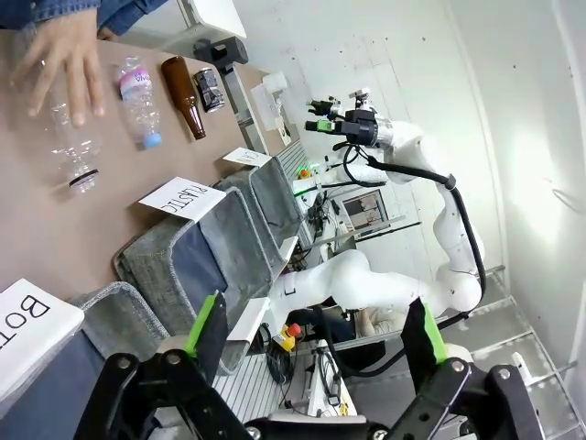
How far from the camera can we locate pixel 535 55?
1589 mm

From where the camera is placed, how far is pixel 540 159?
198.4cm

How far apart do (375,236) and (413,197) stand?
22.56 inches

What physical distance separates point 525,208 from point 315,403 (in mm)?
2531

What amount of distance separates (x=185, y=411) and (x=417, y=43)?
3094 mm

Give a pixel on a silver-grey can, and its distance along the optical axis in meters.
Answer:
(208, 89), 0.780 meters

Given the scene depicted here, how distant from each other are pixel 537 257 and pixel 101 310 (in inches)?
125.28

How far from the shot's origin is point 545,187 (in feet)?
6.664

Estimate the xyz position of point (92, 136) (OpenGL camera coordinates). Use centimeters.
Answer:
(-29.6, 13.1, -41.5)

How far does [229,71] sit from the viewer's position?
156.6 cm

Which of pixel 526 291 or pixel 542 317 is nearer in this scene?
pixel 542 317

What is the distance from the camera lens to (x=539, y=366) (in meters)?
2.183

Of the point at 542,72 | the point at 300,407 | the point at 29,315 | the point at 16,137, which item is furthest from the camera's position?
the point at 542,72

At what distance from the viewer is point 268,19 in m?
2.526

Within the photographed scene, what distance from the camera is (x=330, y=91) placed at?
2738 mm

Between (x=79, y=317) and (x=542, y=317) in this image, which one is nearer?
(x=79, y=317)

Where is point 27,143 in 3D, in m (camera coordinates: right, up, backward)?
(-0.321, 0.098, -0.300)

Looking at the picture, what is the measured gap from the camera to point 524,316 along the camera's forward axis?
2.769 meters
